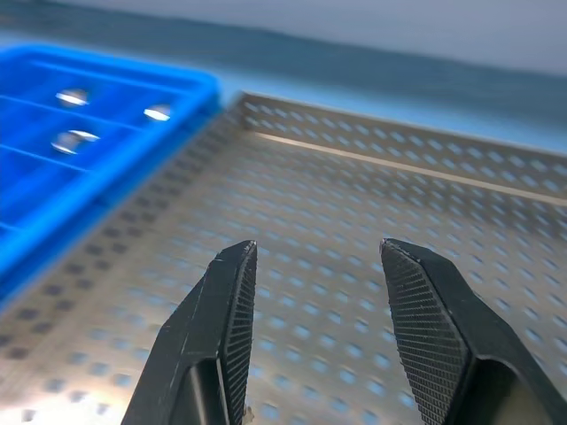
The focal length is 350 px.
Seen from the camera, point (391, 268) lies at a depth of 9.4 centimetres.
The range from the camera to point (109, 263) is 23.4 centimetres.
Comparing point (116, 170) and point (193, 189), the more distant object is point (193, 189).
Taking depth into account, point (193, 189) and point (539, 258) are 27.0 centimetres apart.
